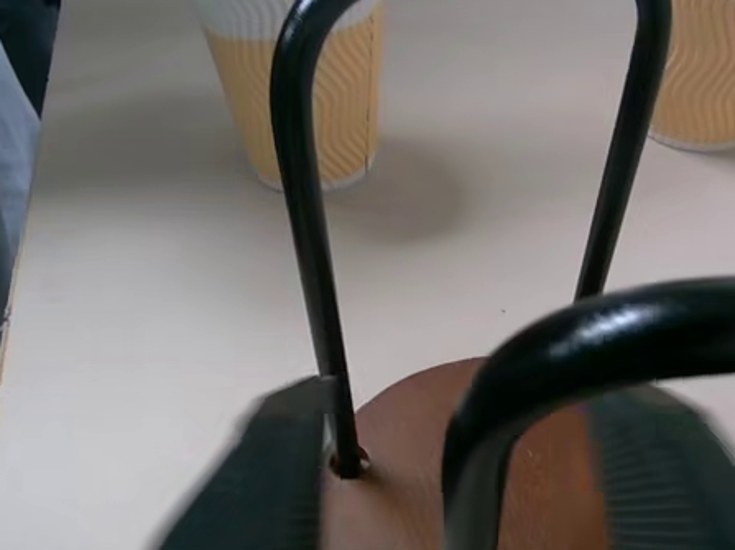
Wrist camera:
Q1. Can you tell how far pixel column 387, row 138 is from the camera?
A1. 30.4 cm.

Q2. How far away does pixel column 15, row 478 sit from the point where this was shot?
A2. 18.1 cm.

Q3. How far is pixel column 650, row 488 from me, looking through this camera?
A3. 7.1 cm.

Q4. Estimate how far pixel column 73, row 20 lies from pixel column 247, row 187 in the physical scene.
A4. 24.8 cm.

